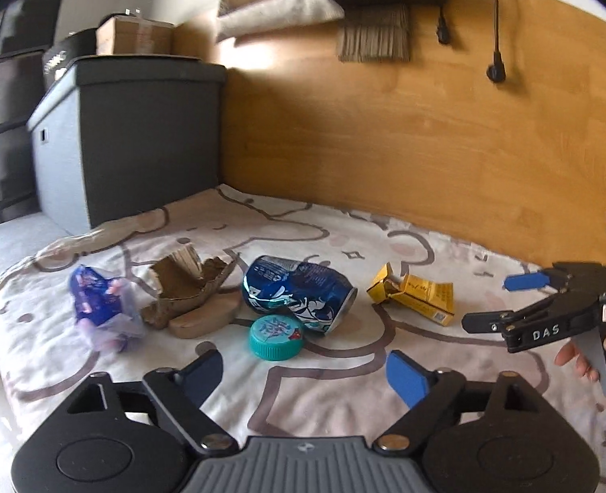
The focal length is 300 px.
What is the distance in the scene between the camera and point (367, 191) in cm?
57.1

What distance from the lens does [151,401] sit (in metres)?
0.074

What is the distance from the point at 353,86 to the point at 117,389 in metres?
0.582

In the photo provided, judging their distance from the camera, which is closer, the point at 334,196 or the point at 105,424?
the point at 105,424

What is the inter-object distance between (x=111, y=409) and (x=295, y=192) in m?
0.619

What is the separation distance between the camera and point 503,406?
60 mm

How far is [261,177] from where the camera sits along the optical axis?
2.269ft

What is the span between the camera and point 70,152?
44.0 cm

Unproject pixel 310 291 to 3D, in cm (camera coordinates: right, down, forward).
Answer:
(0.7, 3.9, 25.9)

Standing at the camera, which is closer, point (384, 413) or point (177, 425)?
point (177, 425)

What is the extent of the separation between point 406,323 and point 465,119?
14.54 inches

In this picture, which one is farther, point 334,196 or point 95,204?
point 334,196

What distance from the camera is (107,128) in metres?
0.441

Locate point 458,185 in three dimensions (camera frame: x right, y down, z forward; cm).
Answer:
(27.1, -11.5, 47.3)

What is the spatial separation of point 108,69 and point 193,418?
1.939ft

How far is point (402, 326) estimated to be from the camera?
0.966 ft

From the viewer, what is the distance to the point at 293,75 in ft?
1.849

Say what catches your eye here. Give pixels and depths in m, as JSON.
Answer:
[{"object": "cartoon-print bed sheet", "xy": [306, 377], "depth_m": 0.228}, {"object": "teal cap", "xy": [277, 337], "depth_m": 0.250}, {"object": "crushed blue can", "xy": [300, 295], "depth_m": 0.254}, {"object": "blue wrapper", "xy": [101, 307], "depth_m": 0.239}]
